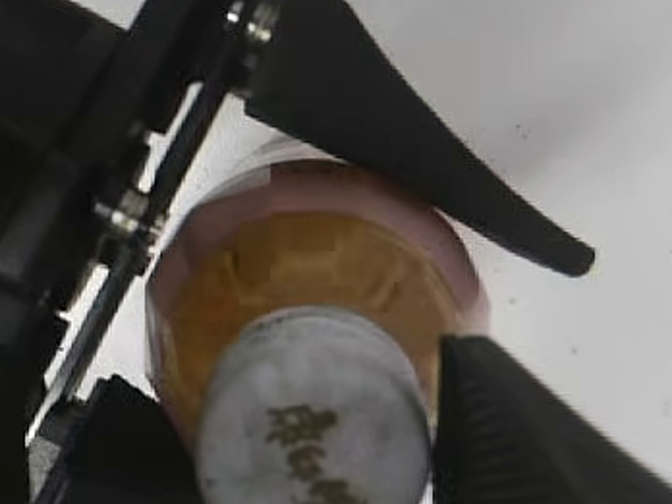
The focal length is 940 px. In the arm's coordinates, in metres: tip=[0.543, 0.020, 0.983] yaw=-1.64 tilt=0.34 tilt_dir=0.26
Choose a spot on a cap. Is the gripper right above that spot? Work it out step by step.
Cap: at (311, 439)
Where the gripper would land: (234, 414)
Offset right in the image ≈ 0.010 m
Offset up in the image ≈ 0.000 m
Image right, in the arm's axes = (cos(yaw), sin(yaw)) = (cos(-1.64), sin(-1.64)) = (-0.069, -0.998)
Image up, in the arm's axes = (-sin(yaw), cos(yaw)) = (0.998, -0.069)
Move = offset right × image right + offset up × image up = 0.010 × (-0.069, -0.998) + 0.000 × (0.998, -0.069) = (-0.001, -0.010) m
Target = tip + move = (0.543, 0.020) + (-0.001, -0.010) = (0.542, 0.010) m
Length of the move = √((-0.001)² + (-0.010)²) = 0.010 m
Lined up (within 0.02 m)? 0.010 < 0.02, so yes
